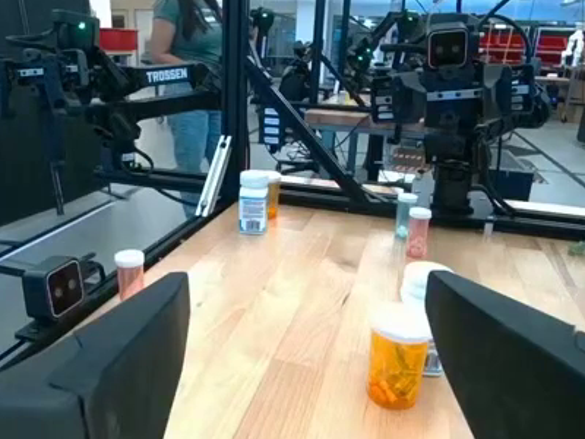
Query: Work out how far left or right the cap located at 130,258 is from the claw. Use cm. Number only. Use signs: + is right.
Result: -14.5
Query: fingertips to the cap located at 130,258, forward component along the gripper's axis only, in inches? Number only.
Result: 11.8
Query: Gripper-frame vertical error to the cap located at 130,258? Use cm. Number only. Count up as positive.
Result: -13.9
